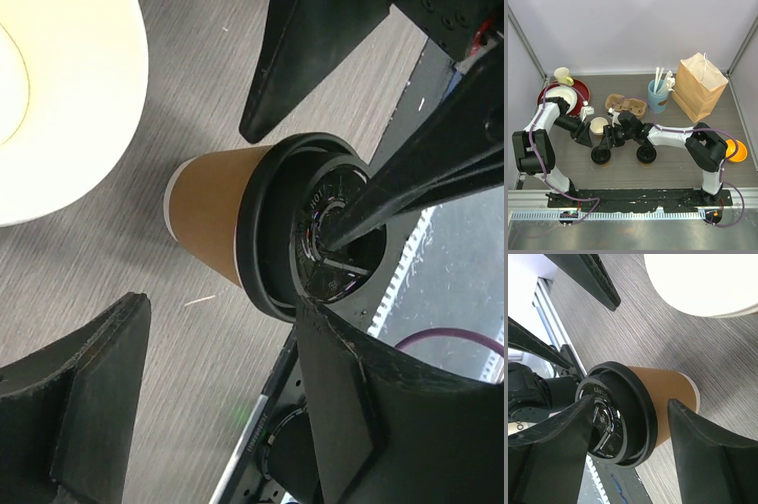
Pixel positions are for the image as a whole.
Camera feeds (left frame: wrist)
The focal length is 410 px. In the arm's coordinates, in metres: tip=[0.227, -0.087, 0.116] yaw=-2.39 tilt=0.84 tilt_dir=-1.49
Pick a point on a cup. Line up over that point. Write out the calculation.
Cup: pixel (210, 210)
Spot straight below the gripper: (114, 247)
Gap right in the picture ≈ 0.025 m
Gap up in the picture ≈ 0.026 m
Picture right, in the arm's axes = (cos(yaw), sin(yaw)) = (cos(-2.39), sin(-2.39)) = (-0.731, -0.683)
Picture up, in the arm's axes = (-sin(yaw), cos(yaw)) = (0.683, -0.731)
Move = gap right * picture right + gap up * picture up = 0.025 * (-0.731, -0.683) + 0.026 * (0.683, -0.731) = (-0.001, -0.036) m
New position = tip + move = (0.227, -0.087) + (-0.001, -0.036) = (0.226, -0.123) m
Length of the move = sqrt((-0.001)^2 + (-0.036)^2) = 0.036 m
Lined up before the move (within 0.02 m)? 0.036 >= 0.02, so no
